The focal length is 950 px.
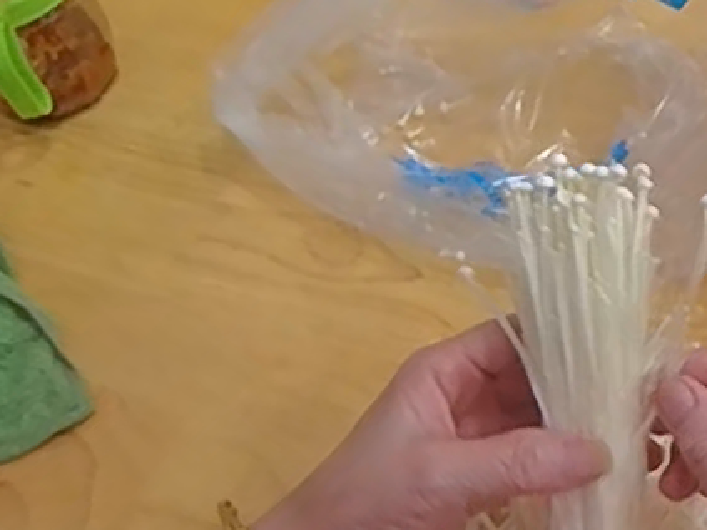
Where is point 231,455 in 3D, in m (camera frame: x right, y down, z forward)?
(-0.055, 0.088, 0.459)

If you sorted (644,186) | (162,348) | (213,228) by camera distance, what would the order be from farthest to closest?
(213,228) > (162,348) > (644,186)

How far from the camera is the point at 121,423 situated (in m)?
0.482

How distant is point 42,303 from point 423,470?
0.294 m

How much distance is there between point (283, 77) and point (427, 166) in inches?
3.85

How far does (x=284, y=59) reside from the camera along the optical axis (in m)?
0.547

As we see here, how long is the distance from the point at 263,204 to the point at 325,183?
39 millimetres

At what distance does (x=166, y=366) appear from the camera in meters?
0.493

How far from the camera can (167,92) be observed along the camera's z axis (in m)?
0.636

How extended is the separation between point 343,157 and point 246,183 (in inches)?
2.50

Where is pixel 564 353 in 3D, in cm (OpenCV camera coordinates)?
(7.1, 3.0, 31.5)

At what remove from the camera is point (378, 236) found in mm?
520

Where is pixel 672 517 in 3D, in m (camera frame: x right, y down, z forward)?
(0.130, 0.103, 0.377)

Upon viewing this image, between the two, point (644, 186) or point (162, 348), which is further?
point (162, 348)

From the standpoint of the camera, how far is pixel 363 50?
1.993ft

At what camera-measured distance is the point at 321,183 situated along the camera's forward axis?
546 mm

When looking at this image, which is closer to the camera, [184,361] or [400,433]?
[400,433]

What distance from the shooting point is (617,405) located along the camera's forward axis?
1.019 feet

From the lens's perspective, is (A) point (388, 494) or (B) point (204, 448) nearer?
(A) point (388, 494)

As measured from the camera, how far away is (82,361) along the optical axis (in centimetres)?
51.3

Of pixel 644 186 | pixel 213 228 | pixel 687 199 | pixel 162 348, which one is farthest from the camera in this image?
pixel 213 228

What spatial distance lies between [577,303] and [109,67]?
1.344ft

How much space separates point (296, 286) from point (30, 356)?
13.6cm
